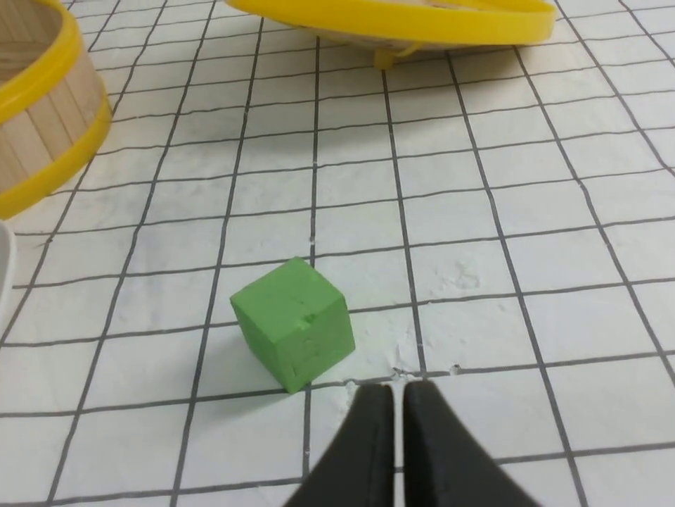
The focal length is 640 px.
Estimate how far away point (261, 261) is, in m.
0.330
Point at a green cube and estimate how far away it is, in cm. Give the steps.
Pixel: (291, 312)
Opposite edges: (264, 276), (328, 368)
Apparent size = √((328 − 264)² + (368 − 276)²) = 112 px
Actual size ≈ 4.7 cm
Depth = focal length × actual size / apparent size = 640 × 4.7 / 112 = 26.9 cm
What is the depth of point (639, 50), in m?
0.452
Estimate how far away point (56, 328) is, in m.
0.308
